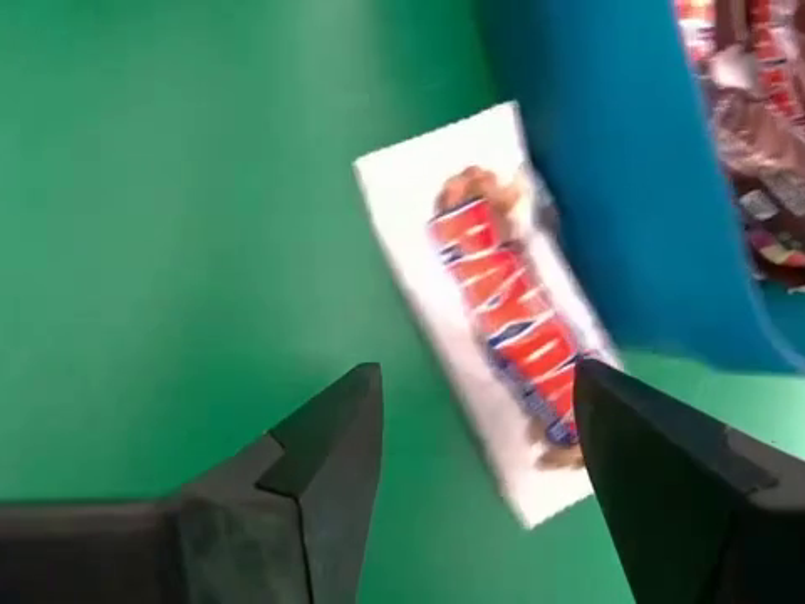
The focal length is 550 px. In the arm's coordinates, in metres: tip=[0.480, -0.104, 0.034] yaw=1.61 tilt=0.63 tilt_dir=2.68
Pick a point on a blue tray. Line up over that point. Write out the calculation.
Blue tray: at (587, 59)
Where the gripper would land: (415, 397)
Gap right in the image ≈ 0.020 m
Gap up in the image ≈ 0.068 m
Image right, in the arm's axes = (cos(yaw), sin(yaw)) = (cos(1.61), sin(1.61)) = (-0.039, 0.999)
Image up, in the arm's axes = (-sin(yaw), cos(yaw)) = (-0.999, -0.039)
Move = gap right × image right + gap up × image up = 0.020 × (-0.039, 0.999) + 0.068 × (-0.999, -0.039) = (-0.069, 0.017) m
New position = tip + move = (0.480, -0.104) + (-0.069, 0.017) = (0.411, -0.087) m
Distance to move = √((-0.069)² + 0.017²) = 0.071 m
Already lined up (within 0.02 m)? 0.071 ≥ 0.02, so no
